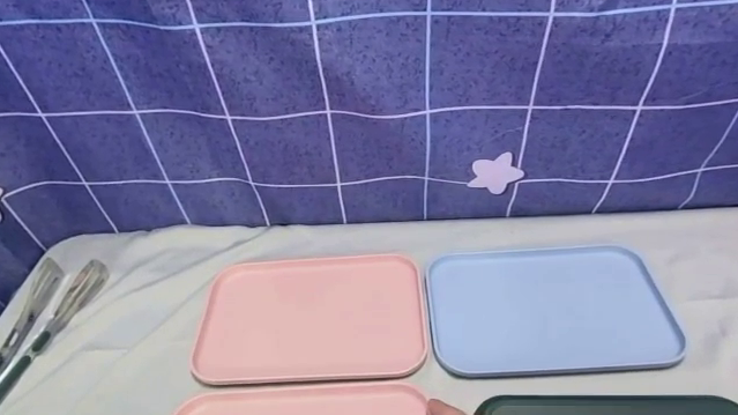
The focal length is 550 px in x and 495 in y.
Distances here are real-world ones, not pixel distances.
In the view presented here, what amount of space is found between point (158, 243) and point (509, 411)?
18.95 inches

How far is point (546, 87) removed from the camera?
543mm

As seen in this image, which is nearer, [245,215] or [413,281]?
[413,281]

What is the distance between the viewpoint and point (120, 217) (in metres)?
0.724

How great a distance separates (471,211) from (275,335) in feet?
0.975

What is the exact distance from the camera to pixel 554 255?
0.626 metres

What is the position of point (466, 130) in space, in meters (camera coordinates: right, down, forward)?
(0.104, -0.091, 0.586)

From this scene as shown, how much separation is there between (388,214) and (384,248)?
0.181ft

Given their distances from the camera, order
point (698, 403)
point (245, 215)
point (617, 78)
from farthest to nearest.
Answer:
point (245, 215) > point (617, 78) > point (698, 403)

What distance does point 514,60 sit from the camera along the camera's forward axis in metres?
0.524

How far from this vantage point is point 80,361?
565 millimetres

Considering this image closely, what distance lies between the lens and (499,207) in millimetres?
684

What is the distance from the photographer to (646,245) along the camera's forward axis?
63.4 cm

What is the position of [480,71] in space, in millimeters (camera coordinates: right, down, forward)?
(108, -145, 536)

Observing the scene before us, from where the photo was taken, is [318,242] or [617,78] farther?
[318,242]

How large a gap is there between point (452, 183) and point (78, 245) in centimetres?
50.1

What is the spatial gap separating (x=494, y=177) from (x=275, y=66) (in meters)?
0.278

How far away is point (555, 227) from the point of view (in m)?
0.678

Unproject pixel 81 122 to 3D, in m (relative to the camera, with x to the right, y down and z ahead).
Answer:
(-0.317, -0.103, 0.607)

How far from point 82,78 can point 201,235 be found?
24.9cm

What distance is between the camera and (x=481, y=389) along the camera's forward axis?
492 mm

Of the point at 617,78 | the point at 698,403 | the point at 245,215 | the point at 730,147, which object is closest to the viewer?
the point at 698,403
